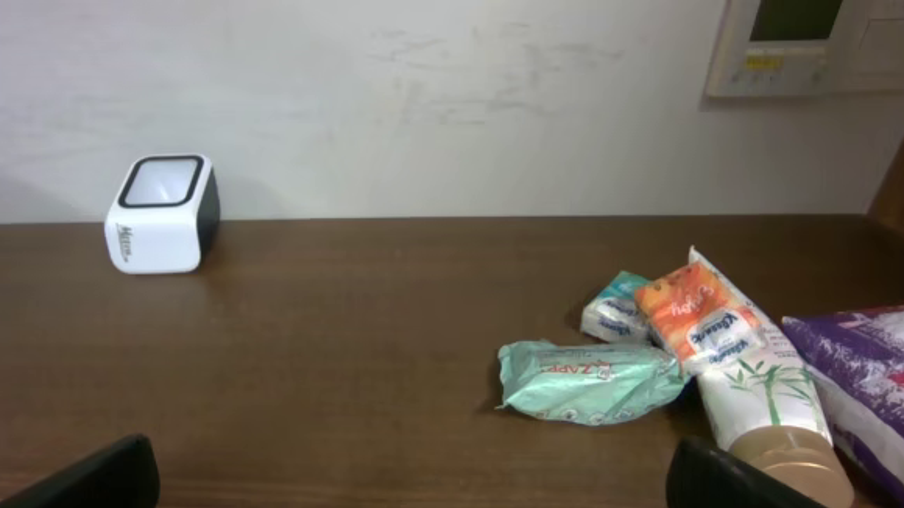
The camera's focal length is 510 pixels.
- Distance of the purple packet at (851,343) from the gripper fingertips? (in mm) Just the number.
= 343
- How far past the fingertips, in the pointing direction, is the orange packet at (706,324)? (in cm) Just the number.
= 21.2
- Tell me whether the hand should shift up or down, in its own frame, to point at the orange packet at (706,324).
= down
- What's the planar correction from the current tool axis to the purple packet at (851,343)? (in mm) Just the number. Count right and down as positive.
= 270, 91
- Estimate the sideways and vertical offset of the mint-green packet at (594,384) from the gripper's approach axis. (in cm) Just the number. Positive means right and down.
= 11.6, 11.8
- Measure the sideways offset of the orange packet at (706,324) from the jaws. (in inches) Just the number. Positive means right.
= 7.6
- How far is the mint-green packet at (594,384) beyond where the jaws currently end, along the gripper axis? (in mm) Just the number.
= 186
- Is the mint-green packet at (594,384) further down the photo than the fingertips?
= no
